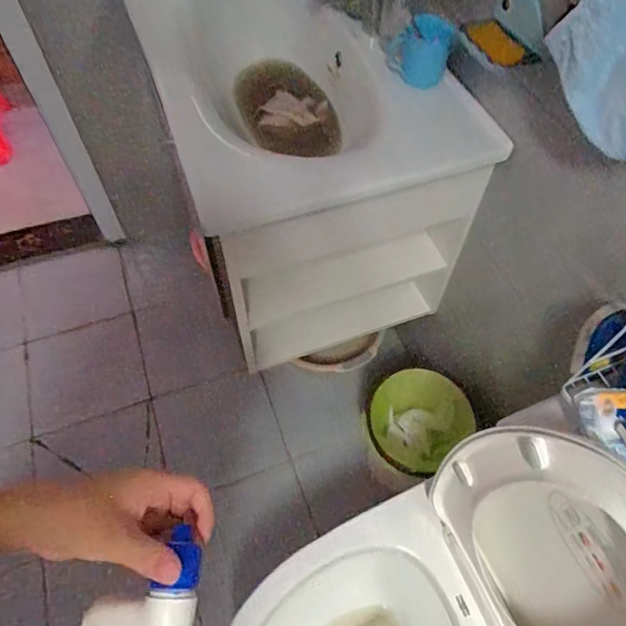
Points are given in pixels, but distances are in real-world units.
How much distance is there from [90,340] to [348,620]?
112.5 centimetres

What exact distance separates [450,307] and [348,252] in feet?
1.218

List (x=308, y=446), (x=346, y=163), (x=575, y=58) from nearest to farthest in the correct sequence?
(x=575, y=58) → (x=346, y=163) → (x=308, y=446)

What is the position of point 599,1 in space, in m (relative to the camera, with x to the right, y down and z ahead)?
(0.290, -0.315, 0.477)

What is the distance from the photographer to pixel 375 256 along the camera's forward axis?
0.979 meters

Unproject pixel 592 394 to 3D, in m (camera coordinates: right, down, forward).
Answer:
(0.359, 0.104, 0.615)

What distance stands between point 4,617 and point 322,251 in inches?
33.90

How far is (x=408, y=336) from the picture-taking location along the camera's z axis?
4.169 feet

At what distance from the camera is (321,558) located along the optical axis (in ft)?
2.779

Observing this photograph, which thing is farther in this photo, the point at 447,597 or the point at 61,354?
the point at 61,354

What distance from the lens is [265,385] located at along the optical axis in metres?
1.349

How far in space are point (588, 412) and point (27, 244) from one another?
1697 millimetres

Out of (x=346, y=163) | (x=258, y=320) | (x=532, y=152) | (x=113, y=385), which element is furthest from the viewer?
(x=113, y=385)

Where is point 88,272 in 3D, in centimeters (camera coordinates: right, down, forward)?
(-71.1, -12.9, 162.9)

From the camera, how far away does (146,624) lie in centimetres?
33.4

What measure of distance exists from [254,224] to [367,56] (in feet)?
1.805

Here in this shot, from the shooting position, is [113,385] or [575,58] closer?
[575,58]

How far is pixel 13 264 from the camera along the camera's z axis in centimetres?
165.2

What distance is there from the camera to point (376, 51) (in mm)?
1027

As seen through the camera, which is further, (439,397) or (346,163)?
(439,397)

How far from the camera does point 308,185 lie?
2.385 feet

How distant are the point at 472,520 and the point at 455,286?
0.536 metres

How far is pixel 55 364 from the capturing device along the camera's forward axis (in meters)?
1.622
